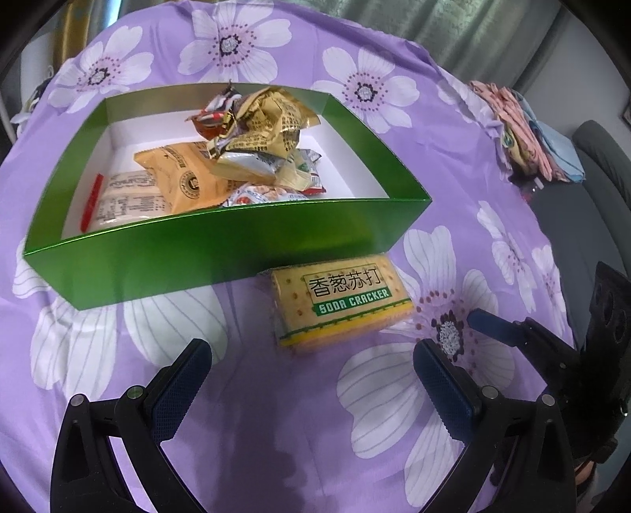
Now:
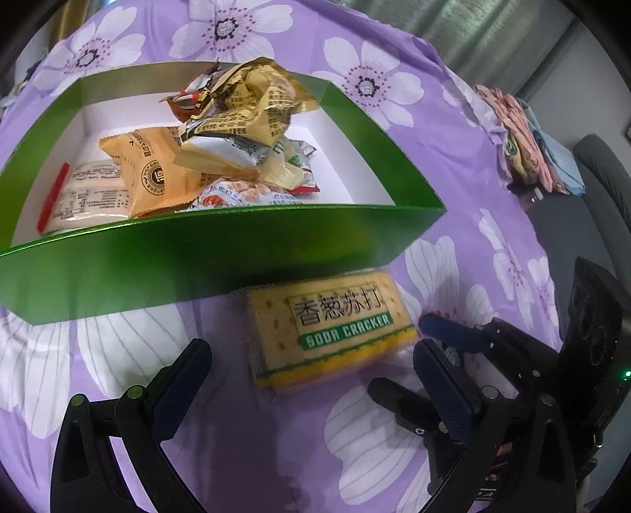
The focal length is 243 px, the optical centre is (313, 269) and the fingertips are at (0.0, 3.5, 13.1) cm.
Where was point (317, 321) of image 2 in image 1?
[327, 293]
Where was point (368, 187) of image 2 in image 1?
[366, 184]
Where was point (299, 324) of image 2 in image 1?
[313, 296]
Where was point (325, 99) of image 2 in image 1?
[327, 110]
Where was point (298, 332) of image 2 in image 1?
[312, 302]
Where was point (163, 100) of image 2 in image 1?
[187, 120]
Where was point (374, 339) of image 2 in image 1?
[375, 308]
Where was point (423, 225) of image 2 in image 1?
[414, 214]
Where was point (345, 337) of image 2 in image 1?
[351, 306]
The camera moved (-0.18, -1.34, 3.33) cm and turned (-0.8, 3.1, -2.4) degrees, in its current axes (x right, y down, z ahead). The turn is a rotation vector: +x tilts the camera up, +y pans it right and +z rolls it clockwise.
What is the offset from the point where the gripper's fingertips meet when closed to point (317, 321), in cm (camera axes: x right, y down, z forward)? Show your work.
Same point in image 1: (327, 293)
Lens distortion: small
Corrected for the turn = (327, 293) rotated by (0.8, -3.1, 2.4) degrees = (313, 290)
Shift in y = 290 − 321 = -31 px
Pixels from centre = 290 − 269 = 21 px
Depth = (focal length × move down − pixels from centre × move ahead) ÷ shift = (243 × (-1.34) − 21 × 3.33) ÷ (-31) = (-325.62 − 69.93) ÷ (-31) = -395.55 ÷ (-31) = 12.8 cm
Right of the camera = (x − centre x) × depth ÷ focal length = (317 − 313) × 12.8 ÷ 243 = 0.2 cm
Down from the camera = (y − centre y) × depth ÷ focal length = (321 − 269) × 12.8 ÷ 243 = 2.7 cm
Offset = (right, down, depth) − fingertips = (0.2, 2.7, 12.8) − (0.0, 3.5, 13.1) = (0.2, -0.8, -0.3) cm
Would closing now pinch that exact spot? yes
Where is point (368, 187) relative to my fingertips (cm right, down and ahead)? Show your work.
Same point in image 1: (366, 184)
Lens distortion: too large to triangulate
Depth by eye ≈ 19.8 cm
Right of the camera ≈ 4.7 cm
Down from the camera ≈ -7.1 cm
Offset = (right, down, depth) − fingertips = (4.7, -7.1, 19.8) − (0.0, 3.5, 13.1) = (4.7, -10.6, 6.7) cm
Would closing now pinch that exact spot? no
